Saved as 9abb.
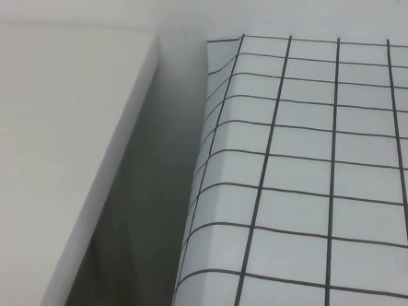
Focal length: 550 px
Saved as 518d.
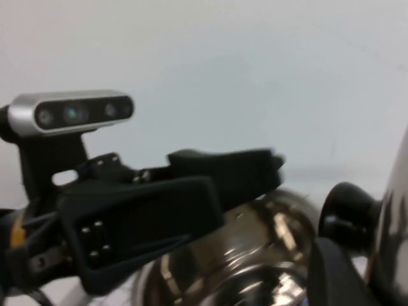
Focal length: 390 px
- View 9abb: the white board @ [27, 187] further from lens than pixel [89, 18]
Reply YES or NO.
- NO.
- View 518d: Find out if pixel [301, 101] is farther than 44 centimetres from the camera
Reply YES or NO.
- YES.
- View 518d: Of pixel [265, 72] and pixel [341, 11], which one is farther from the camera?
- Pixel [265, 72].
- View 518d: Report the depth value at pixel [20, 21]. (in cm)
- About 66.6 centimetres.
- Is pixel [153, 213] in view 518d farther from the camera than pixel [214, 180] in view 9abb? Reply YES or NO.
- NO.
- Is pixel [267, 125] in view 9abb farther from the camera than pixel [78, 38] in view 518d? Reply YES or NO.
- NO.
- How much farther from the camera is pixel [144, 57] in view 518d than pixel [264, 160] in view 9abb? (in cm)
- 24.5 centimetres.
